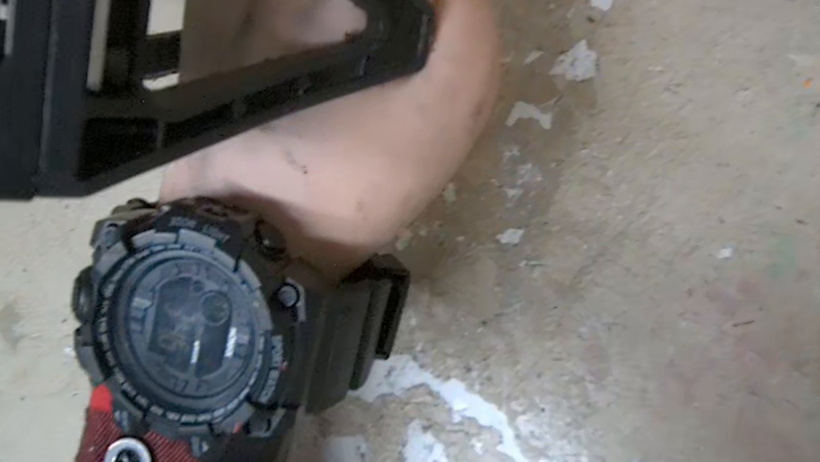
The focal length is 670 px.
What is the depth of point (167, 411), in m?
0.154
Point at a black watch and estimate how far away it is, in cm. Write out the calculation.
Location: (219, 339)
Edges: (76, 284), (366, 379)
Span in pixels = √((366 - 76)² + (379 - 284)²) = 305 px
Real span ≈ 7.1 cm
Depth = focal length · real span / span in pixels = 670 · 7.1 / 305 = 15.6 cm
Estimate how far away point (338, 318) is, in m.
0.162
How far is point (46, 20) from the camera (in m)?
0.095
